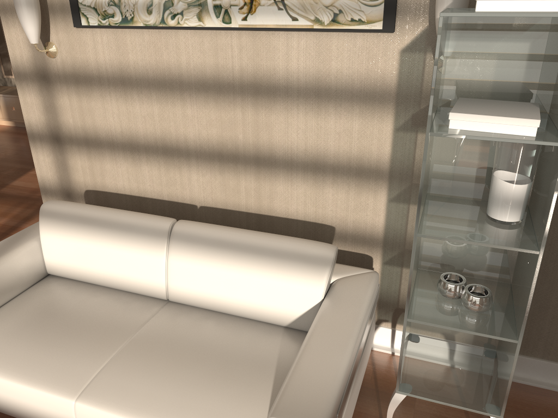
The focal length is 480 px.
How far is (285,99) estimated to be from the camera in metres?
2.13

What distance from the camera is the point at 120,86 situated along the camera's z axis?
2.41m

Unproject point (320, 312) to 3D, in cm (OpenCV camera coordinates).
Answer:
(15, 38, 178)

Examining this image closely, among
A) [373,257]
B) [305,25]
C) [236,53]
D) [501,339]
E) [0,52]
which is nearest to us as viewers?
[501,339]

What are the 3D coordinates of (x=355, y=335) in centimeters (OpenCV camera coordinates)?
(26, 44, 166)

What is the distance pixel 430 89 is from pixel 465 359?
3.52 ft

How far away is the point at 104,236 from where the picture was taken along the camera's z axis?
2198 mm

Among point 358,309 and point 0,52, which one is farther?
point 0,52

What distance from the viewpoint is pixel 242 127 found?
226cm

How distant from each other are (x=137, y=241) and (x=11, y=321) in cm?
61

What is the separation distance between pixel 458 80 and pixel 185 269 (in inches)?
51.1

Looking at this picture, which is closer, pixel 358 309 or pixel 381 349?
pixel 358 309

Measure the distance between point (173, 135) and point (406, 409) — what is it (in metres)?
1.67

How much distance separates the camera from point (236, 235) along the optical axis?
78.9 inches

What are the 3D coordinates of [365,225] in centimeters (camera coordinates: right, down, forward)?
(40, 7, 223)

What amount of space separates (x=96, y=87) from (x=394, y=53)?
1491 millimetres

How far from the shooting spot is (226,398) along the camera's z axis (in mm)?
1636

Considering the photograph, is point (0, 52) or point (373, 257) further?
point (0, 52)

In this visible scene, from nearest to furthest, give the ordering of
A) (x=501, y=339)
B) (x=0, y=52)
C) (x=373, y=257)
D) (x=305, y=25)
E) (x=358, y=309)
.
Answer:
(x=501, y=339)
(x=358, y=309)
(x=305, y=25)
(x=373, y=257)
(x=0, y=52)

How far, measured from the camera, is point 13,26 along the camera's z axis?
249cm

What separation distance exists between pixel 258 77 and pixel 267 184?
19.9 inches

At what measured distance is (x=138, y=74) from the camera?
234 centimetres

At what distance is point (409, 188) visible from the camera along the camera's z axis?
6.87 ft
